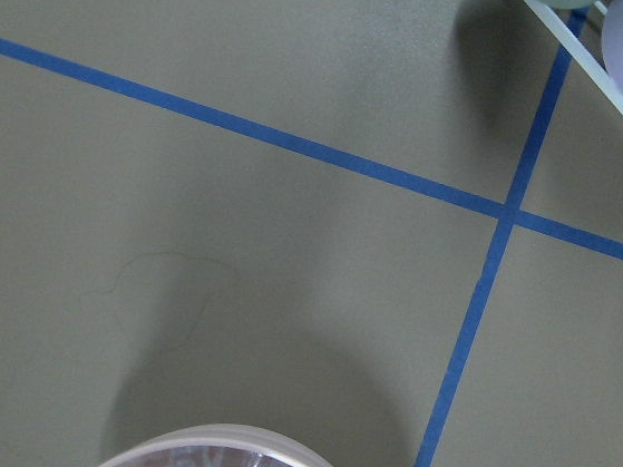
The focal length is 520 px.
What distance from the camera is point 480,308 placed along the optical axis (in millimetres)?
330

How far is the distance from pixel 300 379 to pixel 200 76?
0.208 meters

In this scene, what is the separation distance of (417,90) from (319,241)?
0.115m

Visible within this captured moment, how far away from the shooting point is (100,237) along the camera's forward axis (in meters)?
0.340

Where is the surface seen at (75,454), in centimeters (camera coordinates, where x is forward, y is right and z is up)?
(34.2, -15.7, -14.7)

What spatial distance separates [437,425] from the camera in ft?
1.088

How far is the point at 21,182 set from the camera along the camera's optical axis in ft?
1.122

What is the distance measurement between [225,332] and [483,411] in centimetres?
17.4

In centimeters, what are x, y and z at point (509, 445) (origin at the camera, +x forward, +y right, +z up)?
(33.0, 12.7, -13.6)

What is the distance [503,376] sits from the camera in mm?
330

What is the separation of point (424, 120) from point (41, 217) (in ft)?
0.848

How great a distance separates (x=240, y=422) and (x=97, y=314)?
11.8 centimetres

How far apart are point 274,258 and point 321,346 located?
0.065 meters

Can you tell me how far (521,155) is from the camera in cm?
32.8

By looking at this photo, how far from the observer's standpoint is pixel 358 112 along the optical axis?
332 mm

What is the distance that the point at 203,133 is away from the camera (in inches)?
13.26

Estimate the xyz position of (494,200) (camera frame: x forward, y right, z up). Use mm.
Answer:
(329, 117, 21)

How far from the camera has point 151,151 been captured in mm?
338
